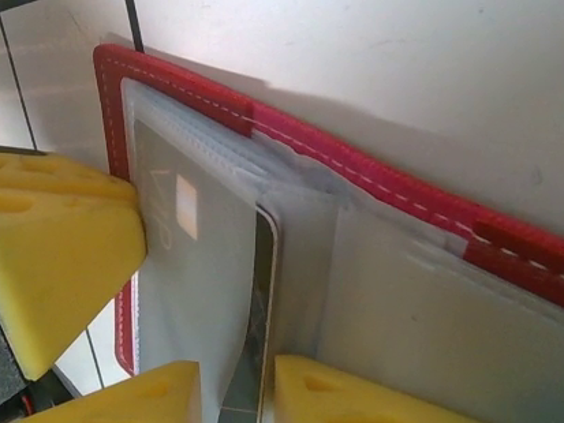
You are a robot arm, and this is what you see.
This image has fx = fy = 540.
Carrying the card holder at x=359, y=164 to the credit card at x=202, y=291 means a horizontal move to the left in the frame.
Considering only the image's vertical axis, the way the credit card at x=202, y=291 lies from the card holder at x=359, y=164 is down.
